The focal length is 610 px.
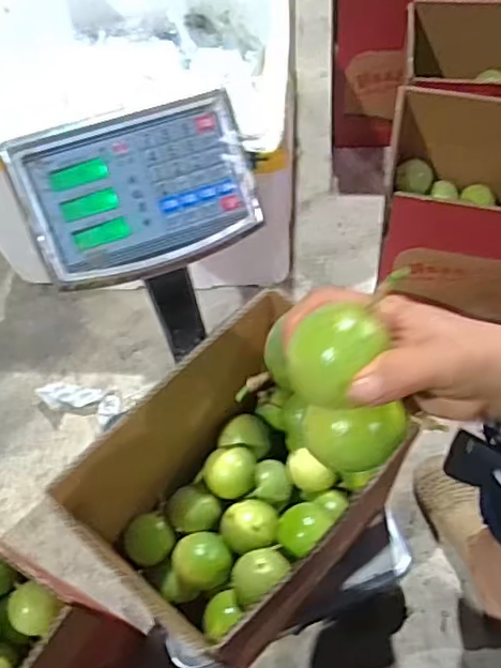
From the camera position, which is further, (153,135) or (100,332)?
(100,332)

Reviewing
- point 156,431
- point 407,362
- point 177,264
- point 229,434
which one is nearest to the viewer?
point 407,362

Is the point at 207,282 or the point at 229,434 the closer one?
the point at 229,434

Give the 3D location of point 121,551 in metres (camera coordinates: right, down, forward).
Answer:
(-0.130, 0.221, 0.607)

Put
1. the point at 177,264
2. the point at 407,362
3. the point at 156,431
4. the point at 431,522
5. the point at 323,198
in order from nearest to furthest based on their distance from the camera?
the point at 407,362, the point at 156,431, the point at 177,264, the point at 431,522, the point at 323,198

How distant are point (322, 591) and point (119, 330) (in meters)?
0.53

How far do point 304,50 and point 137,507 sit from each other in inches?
43.26

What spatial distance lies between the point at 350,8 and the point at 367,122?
0.18 meters

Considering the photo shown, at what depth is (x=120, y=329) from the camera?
1029 mm

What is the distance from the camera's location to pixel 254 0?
125.3cm

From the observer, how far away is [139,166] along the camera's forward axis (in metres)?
0.67

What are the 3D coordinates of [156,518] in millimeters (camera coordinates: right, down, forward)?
(-93, 185, 600)

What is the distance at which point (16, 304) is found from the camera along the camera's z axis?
1069mm

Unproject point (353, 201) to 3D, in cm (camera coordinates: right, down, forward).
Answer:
(18.7, -23.2, 111.5)

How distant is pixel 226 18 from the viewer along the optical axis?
127.2cm

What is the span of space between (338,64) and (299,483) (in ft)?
2.53

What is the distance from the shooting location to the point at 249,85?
1.00 m

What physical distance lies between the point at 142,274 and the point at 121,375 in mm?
319

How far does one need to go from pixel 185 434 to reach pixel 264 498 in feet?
0.34

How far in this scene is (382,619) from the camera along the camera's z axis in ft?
2.40

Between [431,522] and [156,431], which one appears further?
[431,522]

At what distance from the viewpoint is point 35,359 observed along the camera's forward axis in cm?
100.6

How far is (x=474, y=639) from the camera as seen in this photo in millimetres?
718
